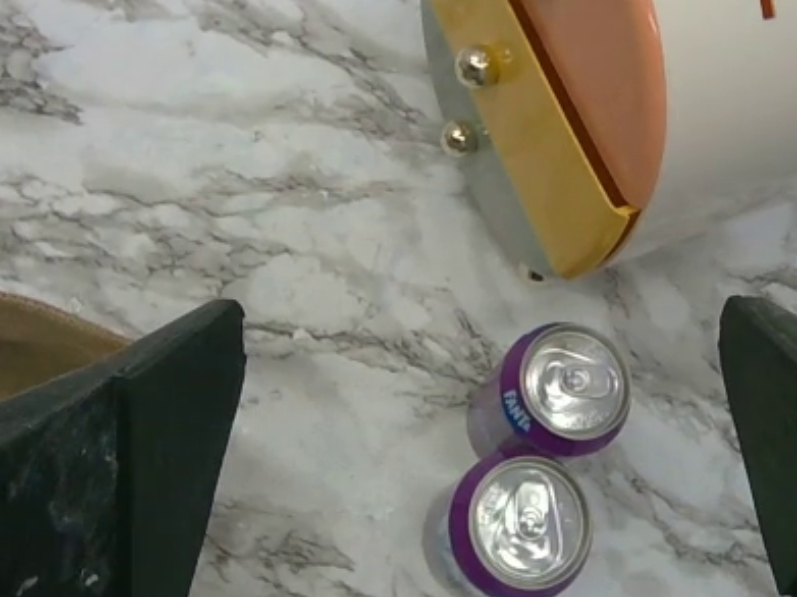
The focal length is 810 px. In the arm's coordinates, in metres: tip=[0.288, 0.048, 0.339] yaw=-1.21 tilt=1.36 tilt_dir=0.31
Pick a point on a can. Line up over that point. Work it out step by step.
Can: pixel (553, 400)
Spot straight below the gripper: (362, 514)
Error right in the image ≈ 0.075 m
Error up in the image ≈ 0.038 m
Image right, in the arm's axes = (cos(yaw), sin(yaw)) = (cos(-1.21), sin(-1.21)) = (0.353, -0.936)
Image up, in the arm's axes = (-sin(yaw), cos(yaw)) = (0.936, 0.353)
Move = error right · image right + error up · image up = 0.075 · (0.353, -0.936) + 0.038 · (0.936, 0.353) = (0.062, -0.057) m
New position = tip + move = (0.288, 0.048) + (0.062, -0.057) = (0.350, -0.009) m
Length of the move = √(0.062² + (-0.057)²) = 0.084 m
Already lined up (within 0.02 m)? 0.084 ≥ 0.02, so no
